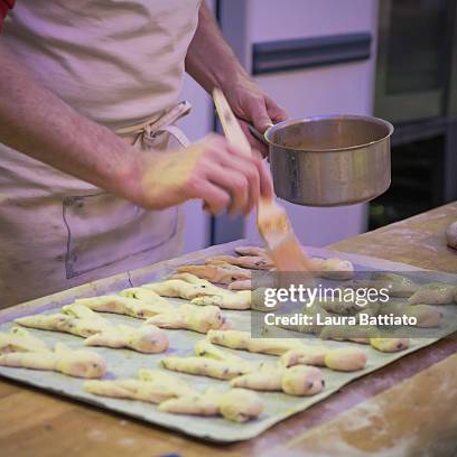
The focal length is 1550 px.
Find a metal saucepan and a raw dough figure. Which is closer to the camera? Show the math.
Metal saucepan: at (329, 159), depth ≈ 181.0 cm
Raw dough figure: at (179, 397), depth ≈ 156.1 cm
Compare the depths: 156.1 < 181.0
Answer: raw dough figure
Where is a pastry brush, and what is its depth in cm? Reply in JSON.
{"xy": [264, 207], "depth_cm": 171.1}
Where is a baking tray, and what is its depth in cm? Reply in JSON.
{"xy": [183, 347], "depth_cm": 170.6}
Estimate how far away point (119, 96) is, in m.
1.951
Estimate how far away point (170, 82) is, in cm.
200.8
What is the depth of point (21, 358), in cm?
163.5
